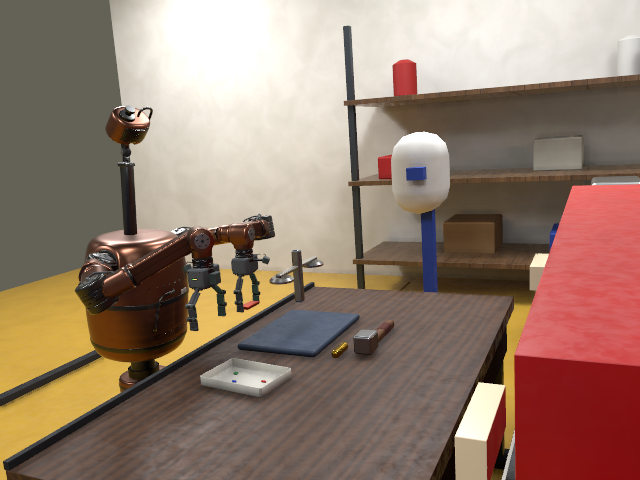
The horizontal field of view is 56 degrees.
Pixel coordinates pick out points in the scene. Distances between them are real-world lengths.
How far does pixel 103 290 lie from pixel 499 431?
3.889ft

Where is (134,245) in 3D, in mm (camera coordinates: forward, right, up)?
(2262, -698, -21)

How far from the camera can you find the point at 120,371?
4.448m

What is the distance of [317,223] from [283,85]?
1.644 metres

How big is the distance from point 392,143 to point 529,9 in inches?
72.93

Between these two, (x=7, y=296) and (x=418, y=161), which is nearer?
(x=418, y=161)

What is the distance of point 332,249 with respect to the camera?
7.069 meters

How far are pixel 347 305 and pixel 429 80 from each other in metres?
4.048

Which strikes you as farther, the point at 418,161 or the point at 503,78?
the point at 503,78

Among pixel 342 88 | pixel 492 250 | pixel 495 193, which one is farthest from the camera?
pixel 342 88

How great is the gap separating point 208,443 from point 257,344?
0.699 meters

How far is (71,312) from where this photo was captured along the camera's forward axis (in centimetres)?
616.0

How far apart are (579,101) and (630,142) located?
601mm

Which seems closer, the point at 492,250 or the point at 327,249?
the point at 492,250

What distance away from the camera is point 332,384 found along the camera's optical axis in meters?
1.970

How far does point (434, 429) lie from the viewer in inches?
64.31

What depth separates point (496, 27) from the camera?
588.9 centimetres

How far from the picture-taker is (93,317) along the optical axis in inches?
91.22

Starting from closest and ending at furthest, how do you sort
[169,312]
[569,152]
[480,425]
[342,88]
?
[480,425]
[169,312]
[569,152]
[342,88]

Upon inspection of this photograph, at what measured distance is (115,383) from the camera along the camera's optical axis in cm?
422.7

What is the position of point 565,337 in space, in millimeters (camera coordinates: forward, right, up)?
(860, 352, -140)

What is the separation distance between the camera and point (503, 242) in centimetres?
624.2

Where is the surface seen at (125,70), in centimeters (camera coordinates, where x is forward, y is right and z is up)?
(782.5, -253.3, 220.7)
